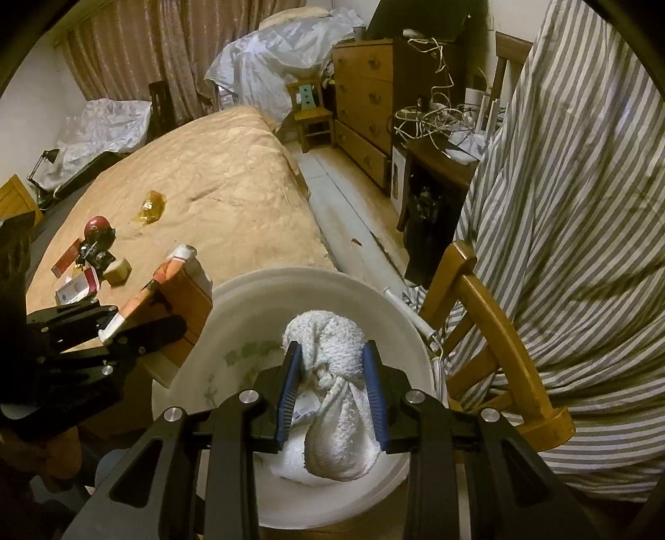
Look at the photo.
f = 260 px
(1) is the surface at (122, 235) closer than 30 cm to the camera
Solution: no
(2) Order the surface at (349, 201) and the surface at (256, 150) by distance to the camera: which is closest?
Solution: Pretty sure it's the surface at (256, 150).
(3) The surface at (532, 233) and the surface at (223, 330): which is further from the camera?
Solution: I'd go with the surface at (532, 233).
